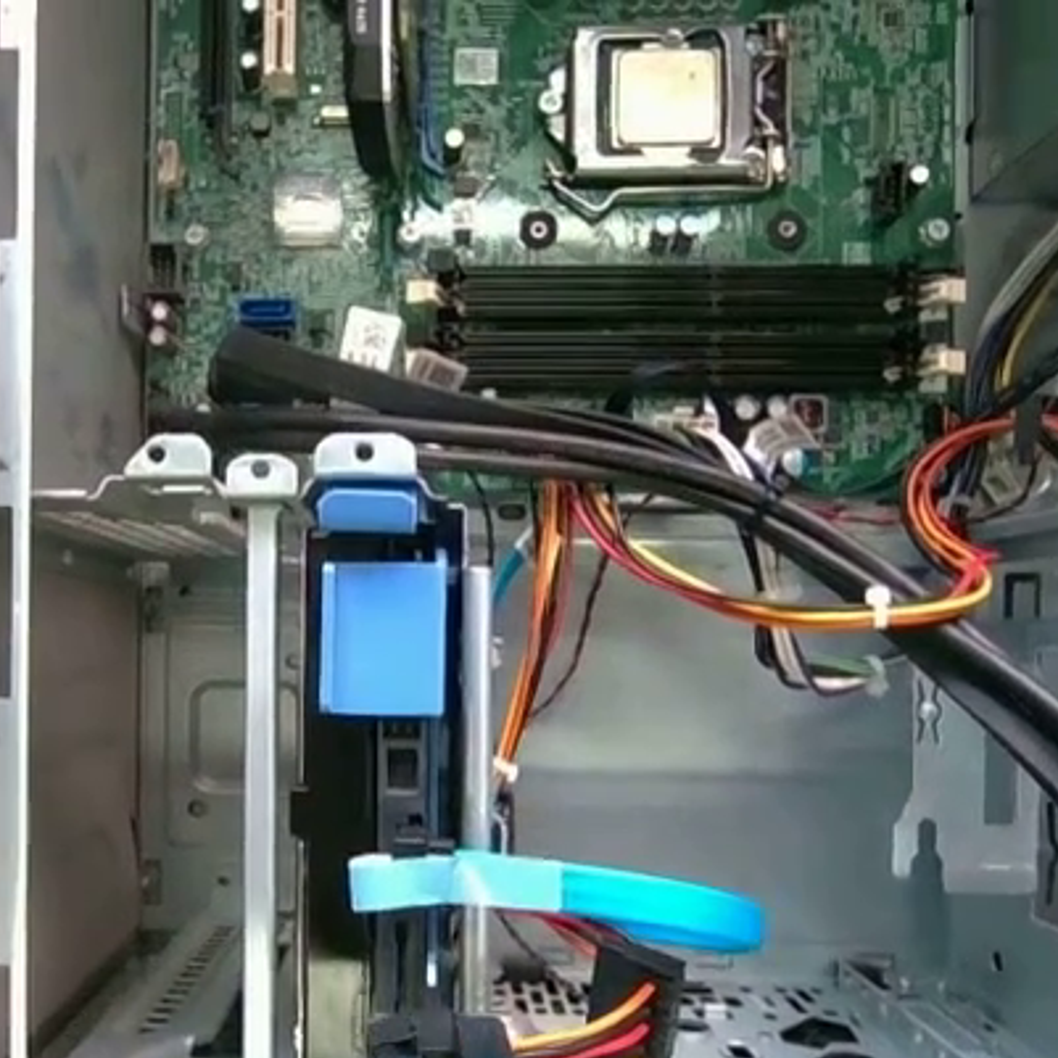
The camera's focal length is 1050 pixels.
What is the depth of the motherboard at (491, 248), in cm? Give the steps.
Actual span ~ 24.1 cm
Endpoints: (154, 248), (956, 248)
Span in pixels = 956 - 154 = 802 px
Distance = focal length * actual span / span in pixels = 1050 * 24.1 / 802 = 31.6 cm
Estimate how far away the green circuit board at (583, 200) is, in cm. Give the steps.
Actual span ~ 24.5 cm
Endpoints: (151, 200), (953, 200)
Span in pixels = 953 - 151 = 802 px
Distance = focal length * actual span / span in pixels = 1050 * 24.5 / 802 = 32.1 cm
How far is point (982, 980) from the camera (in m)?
0.297
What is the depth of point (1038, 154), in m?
0.291
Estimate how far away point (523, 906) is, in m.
0.166
